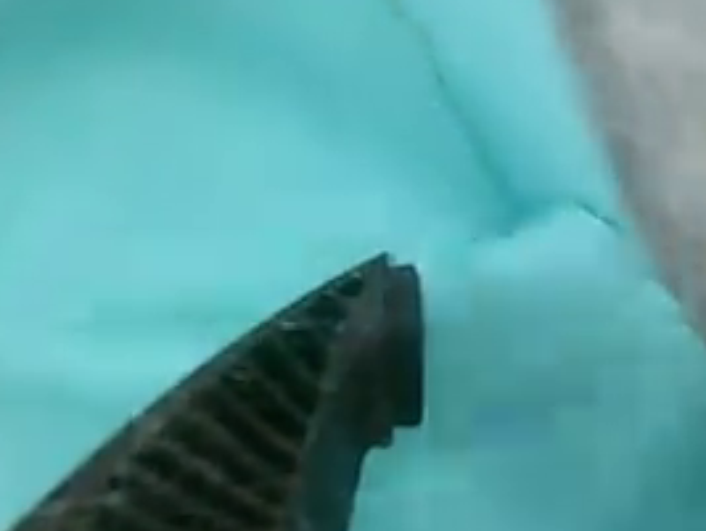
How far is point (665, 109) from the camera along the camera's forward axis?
138 mm

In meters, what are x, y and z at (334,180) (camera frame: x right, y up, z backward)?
(-0.002, 0.010, -0.140)

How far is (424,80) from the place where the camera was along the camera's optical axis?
0.444ft

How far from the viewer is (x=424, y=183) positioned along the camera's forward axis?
0.456ft

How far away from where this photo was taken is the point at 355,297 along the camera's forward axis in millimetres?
126

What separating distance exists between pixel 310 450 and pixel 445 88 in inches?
1.92

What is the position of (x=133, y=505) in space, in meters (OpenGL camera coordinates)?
(-0.017, -0.019, -0.099)

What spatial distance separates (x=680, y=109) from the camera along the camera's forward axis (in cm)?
13.8

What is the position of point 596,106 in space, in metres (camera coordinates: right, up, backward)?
(0.028, 0.018, -0.138)

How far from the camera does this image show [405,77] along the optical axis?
135mm

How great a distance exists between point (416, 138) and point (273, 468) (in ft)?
0.160

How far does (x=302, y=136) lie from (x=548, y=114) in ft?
0.093

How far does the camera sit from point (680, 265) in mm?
144

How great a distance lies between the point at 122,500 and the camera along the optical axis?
10.0 cm

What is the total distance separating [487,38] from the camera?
131 mm

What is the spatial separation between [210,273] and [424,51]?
36 mm
